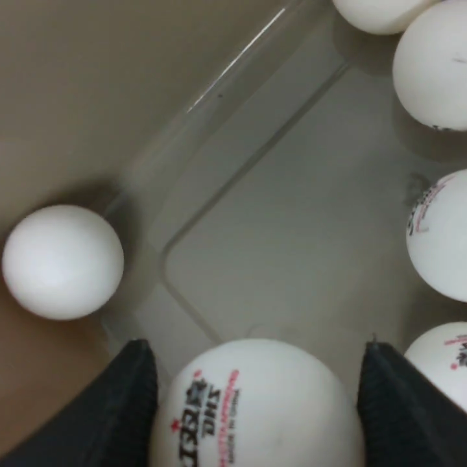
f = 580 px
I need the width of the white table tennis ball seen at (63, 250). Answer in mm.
38
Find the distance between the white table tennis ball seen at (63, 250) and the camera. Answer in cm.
18.7
